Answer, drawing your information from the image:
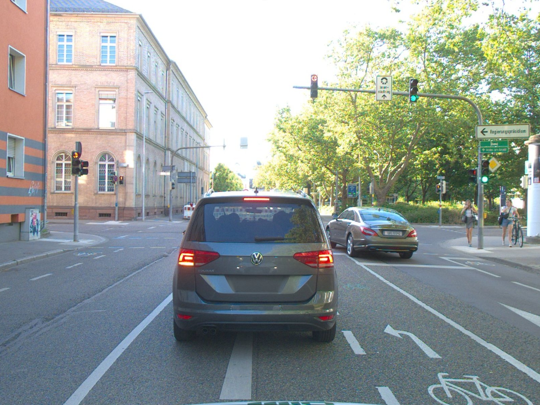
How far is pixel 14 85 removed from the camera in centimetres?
1885

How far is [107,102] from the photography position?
3818 cm

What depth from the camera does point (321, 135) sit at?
5898cm

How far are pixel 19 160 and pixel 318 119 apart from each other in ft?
144

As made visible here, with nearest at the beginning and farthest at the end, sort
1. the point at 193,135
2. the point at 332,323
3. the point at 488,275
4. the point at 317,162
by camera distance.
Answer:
the point at 332,323 < the point at 488,275 < the point at 317,162 < the point at 193,135

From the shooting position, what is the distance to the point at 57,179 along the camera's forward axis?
37.9 metres

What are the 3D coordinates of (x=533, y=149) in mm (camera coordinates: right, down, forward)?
(10591, -2047, 22053)

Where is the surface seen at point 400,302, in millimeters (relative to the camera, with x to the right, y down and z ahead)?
(2034, 1488, 8543)

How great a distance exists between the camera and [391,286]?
10231mm

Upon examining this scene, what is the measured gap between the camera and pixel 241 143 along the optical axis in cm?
4143

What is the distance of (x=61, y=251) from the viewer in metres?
16.1

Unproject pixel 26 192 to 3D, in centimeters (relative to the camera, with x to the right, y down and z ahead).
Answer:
(-856, -32, 1899)

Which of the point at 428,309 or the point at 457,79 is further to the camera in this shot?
the point at 457,79

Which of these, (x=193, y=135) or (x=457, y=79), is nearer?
(x=457, y=79)

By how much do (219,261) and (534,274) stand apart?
417 inches

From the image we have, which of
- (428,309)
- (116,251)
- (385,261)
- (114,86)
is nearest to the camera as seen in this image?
(428,309)

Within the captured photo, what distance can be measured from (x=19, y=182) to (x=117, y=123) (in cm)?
1976

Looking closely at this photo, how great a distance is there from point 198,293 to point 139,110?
3652 centimetres

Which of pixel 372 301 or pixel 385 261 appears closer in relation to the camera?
pixel 372 301

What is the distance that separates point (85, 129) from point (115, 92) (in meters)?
3.20

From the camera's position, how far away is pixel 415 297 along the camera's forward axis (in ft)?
30.1

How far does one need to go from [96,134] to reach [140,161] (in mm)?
3928

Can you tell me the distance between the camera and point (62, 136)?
3751 centimetres
